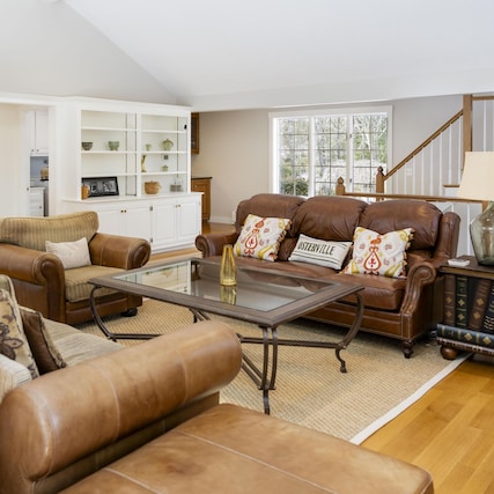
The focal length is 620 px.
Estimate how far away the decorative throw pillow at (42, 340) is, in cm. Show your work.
Edges: (21, 306), (47, 373)
Real span ~ 24.3 cm
Span in the image = sqrt((47 - 21)**2 + (373 - 306)**2) = 72 px
Depth = focal length * real span / span in the image = 620 * 24.3 / 72 = 209.2 cm
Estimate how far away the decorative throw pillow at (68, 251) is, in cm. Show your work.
Edges: (45, 251), (89, 251)
Real span ~ 36.1 cm
Span in the image = 89 - 45 = 44 px
Depth = focal length * real span / span in the image = 620 * 36.1 / 44 = 508.7 cm
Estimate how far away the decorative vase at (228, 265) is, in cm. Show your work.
Edges: (228, 244), (227, 287)
Real span ~ 28.3 cm
Span in the image = sqrt((228 - 227)**2 + (287 - 244)**2) = 43 px
Depth = focal length * real span / span in the image = 620 * 28.3 / 43 = 408.0 cm
